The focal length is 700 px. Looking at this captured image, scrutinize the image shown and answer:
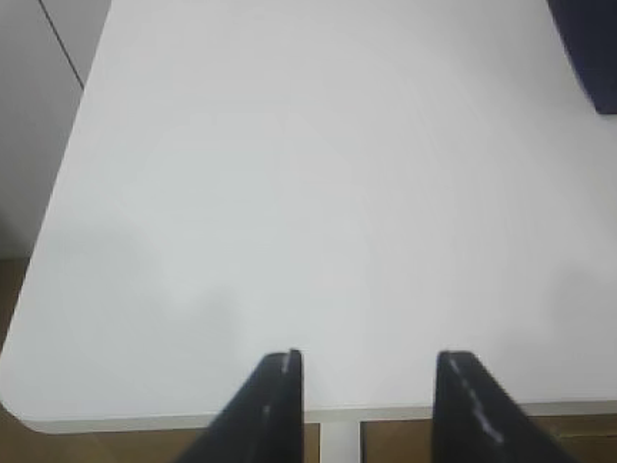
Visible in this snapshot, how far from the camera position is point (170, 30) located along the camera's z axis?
48.5cm

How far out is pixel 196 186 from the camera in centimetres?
40.3

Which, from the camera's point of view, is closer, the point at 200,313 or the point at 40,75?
the point at 200,313

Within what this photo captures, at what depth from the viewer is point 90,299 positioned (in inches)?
14.50

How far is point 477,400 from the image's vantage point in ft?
0.316

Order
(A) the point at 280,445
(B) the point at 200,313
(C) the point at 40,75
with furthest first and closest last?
1. (C) the point at 40,75
2. (B) the point at 200,313
3. (A) the point at 280,445

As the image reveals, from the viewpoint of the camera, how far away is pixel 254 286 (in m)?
0.361

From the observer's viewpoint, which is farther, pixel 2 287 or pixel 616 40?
pixel 2 287

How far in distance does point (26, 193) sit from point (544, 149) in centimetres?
88.9

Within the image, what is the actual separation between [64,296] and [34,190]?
30.32 inches

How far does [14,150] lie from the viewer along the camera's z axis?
1.004 metres

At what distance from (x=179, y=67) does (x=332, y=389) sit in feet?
0.805

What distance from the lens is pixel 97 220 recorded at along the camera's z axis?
15.62 inches

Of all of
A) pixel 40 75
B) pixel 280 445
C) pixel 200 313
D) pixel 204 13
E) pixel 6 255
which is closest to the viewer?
pixel 280 445

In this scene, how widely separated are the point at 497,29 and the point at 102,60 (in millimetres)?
262

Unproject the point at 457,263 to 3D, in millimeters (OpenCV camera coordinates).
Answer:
(76, 16, 355)

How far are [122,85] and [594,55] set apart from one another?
288 mm

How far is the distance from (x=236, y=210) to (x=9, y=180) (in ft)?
2.549

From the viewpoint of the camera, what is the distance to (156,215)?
39.5 centimetres

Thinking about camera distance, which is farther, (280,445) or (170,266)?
(170,266)

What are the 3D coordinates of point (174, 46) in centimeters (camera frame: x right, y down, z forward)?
(-8.9, -12.4, 47.6)

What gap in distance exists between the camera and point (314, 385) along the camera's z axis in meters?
0.327

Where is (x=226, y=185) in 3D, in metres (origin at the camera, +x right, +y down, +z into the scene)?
(-0.046, -0.026, 0.402)
